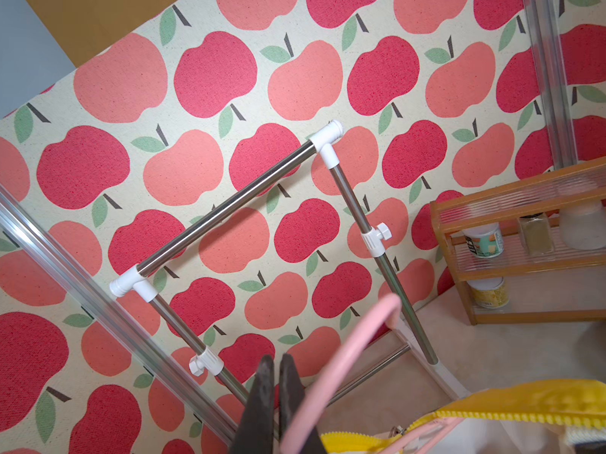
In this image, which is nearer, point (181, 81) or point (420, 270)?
point (181, 81)

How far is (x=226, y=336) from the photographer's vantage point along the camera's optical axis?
0.69 meters

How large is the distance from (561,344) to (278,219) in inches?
25.16

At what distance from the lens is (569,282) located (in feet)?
2.19

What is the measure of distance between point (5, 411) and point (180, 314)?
0.33m

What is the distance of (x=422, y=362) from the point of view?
0.66 m

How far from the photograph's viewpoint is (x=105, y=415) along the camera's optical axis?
0.45 m

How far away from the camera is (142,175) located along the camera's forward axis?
0.54 m

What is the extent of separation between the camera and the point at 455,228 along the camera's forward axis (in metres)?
0.56

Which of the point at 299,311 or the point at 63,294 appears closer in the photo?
the point at 63,294

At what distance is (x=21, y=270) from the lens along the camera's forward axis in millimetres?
436

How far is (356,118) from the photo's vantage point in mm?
642

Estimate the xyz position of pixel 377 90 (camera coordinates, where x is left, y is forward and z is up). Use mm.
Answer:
(-177, 637, 312)

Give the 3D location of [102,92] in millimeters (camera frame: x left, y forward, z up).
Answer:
(414, 478, 260)

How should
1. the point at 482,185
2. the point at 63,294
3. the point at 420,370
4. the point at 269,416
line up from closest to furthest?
1. the point at 269,416
2. the point at 63,294
3. the point at 420,370
4. the point at 482,185

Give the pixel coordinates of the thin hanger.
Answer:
(358, 330)

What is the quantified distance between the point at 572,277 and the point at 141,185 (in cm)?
102.3

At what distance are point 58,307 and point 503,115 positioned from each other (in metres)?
1.14
